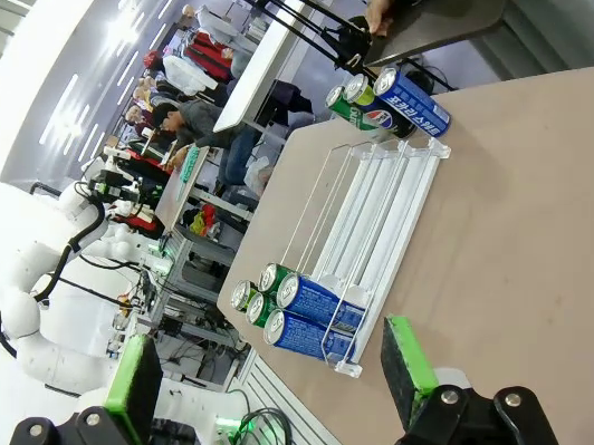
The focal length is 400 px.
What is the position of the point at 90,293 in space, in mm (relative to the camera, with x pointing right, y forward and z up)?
(-1570, 2807, -543)

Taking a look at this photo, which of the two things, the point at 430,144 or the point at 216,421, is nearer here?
the point at 430,144

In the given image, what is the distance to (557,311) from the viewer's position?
353 mm

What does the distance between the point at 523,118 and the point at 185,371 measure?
3.22 m

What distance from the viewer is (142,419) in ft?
0.36

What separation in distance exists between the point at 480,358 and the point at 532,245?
0.462 feet

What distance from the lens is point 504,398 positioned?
91 mm

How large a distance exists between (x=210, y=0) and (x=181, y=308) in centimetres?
352.7

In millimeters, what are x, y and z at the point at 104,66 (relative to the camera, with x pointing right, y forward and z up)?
(-2107, 3913, 1729)

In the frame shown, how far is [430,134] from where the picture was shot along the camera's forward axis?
643 mm

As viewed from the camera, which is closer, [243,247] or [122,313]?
[243,247]

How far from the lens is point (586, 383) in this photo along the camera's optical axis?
0.956 ft

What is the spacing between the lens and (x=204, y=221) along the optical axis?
4155 mm

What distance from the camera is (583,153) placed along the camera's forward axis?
38.9 centimetres

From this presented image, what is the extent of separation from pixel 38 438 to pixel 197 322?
2.87 metres

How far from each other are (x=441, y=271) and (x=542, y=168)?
190 millimetres

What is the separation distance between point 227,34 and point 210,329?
3242 millimetres

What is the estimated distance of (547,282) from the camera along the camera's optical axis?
0.38 meters

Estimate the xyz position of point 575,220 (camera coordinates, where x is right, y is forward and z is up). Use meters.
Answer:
(0.304, 0.372, 0.003)

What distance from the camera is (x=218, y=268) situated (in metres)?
2.94

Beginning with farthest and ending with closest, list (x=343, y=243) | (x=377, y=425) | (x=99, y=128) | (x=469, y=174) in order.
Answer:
(x=99, y=128)
(x=343, y=243)
(x=469, y=174)
(x=377, y=425)

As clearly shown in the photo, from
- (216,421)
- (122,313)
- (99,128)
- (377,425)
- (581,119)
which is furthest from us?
(99,128)
